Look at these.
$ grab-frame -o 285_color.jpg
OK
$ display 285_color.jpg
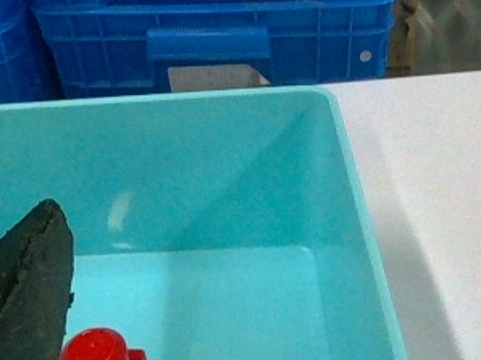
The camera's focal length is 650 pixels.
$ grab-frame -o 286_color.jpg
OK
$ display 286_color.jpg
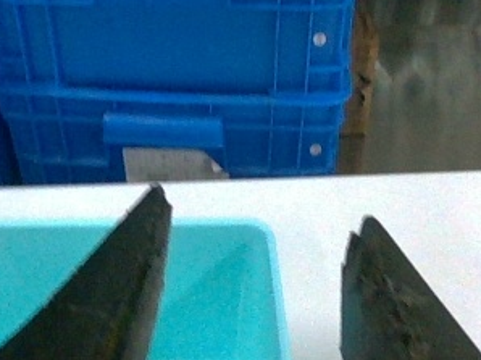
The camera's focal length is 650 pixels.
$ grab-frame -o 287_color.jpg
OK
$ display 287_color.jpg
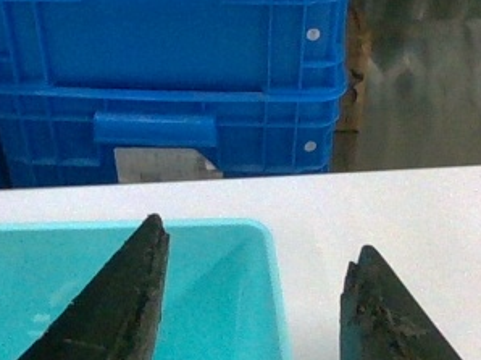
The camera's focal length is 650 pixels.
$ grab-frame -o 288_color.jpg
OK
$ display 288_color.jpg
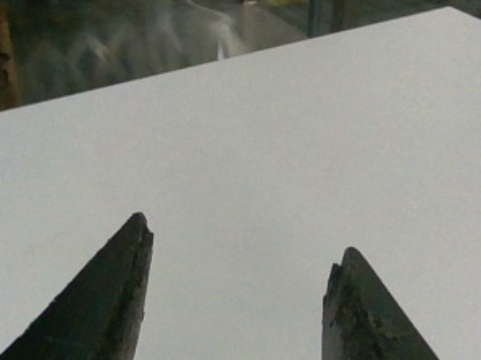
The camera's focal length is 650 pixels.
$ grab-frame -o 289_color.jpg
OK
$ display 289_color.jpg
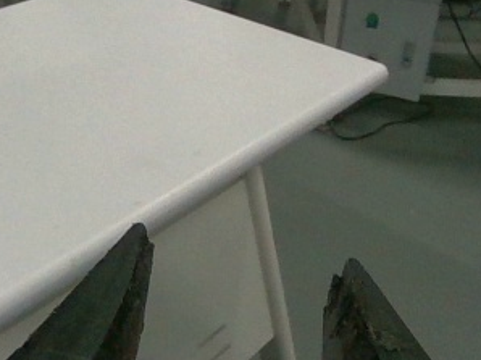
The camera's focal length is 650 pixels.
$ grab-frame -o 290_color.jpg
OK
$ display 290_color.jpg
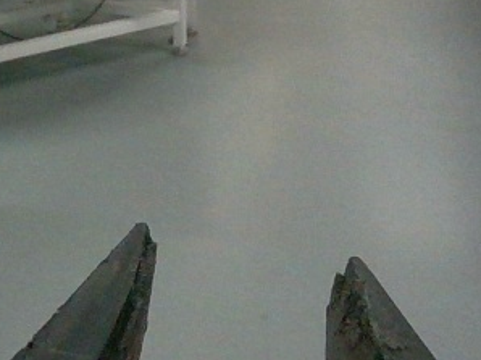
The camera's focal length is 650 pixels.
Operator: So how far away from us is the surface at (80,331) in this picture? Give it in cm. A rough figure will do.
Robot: 7cm.
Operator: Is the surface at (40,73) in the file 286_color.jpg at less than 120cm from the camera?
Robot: Yes.
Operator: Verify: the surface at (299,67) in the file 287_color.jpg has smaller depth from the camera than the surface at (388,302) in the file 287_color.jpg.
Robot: No.
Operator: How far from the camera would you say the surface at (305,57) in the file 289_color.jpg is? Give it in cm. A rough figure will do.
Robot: 74cm.
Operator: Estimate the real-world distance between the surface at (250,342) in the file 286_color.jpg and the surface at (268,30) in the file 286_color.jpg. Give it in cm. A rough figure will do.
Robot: 26cm.
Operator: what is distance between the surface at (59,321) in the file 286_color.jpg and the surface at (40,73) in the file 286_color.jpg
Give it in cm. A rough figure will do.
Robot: 50cm.
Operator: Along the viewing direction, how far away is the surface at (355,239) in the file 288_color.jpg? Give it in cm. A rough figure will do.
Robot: 49cm.
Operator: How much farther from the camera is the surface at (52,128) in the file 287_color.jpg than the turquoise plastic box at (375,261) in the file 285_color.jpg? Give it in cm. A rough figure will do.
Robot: 32cm.
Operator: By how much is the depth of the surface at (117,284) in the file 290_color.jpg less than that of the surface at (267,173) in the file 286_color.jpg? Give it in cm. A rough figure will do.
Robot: 51cm.
